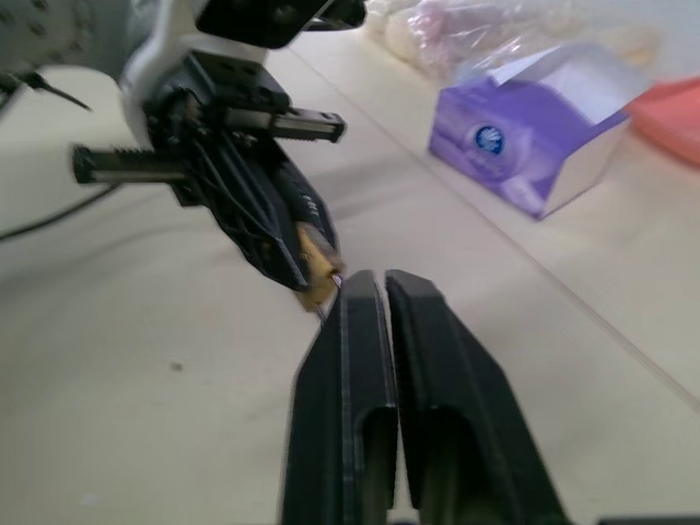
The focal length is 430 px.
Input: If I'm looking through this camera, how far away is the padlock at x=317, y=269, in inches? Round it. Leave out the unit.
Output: 6
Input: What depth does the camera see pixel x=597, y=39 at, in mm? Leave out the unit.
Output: 446
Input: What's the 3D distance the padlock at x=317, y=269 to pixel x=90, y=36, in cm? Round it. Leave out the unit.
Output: 15
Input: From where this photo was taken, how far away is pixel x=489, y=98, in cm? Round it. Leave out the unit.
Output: 32
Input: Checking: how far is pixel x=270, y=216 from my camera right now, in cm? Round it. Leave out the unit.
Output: 15
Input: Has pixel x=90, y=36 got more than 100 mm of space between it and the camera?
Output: yes
